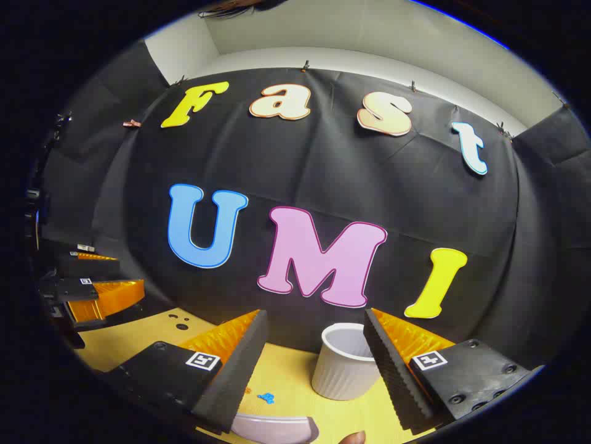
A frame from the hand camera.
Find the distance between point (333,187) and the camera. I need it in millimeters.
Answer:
560 millimeters
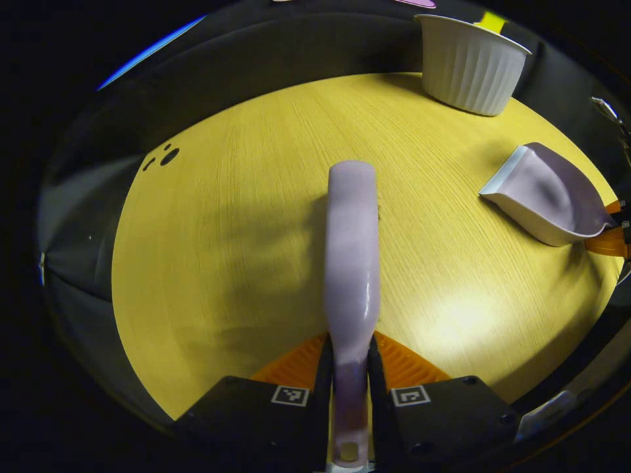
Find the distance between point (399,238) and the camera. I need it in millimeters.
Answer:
169 millimeters
